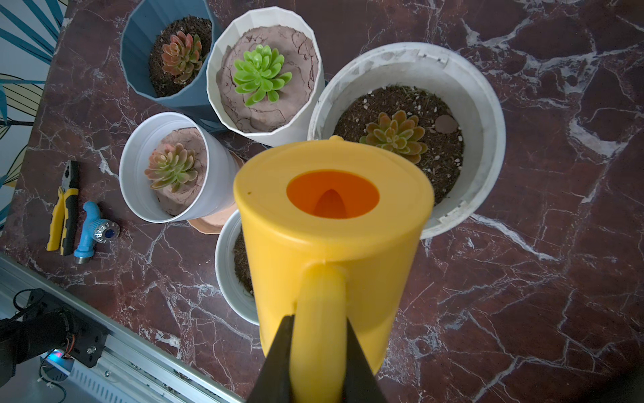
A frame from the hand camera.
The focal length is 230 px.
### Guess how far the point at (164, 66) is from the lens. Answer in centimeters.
30.4

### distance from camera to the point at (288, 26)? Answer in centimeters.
26.4

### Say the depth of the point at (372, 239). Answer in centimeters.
7.7

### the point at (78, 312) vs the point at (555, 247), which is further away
point at (78, 312)

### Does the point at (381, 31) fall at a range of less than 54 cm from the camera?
yes

